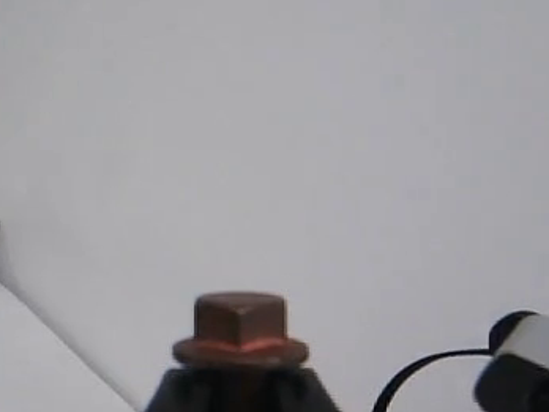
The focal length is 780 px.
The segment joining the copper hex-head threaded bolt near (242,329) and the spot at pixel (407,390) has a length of 59.1 centimetres.
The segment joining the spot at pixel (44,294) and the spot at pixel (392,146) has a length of 38.6 centimetres.
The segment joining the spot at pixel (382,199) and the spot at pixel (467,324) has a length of 12.4 centimetres.
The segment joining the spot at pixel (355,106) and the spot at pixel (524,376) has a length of 51.3 centimetres.
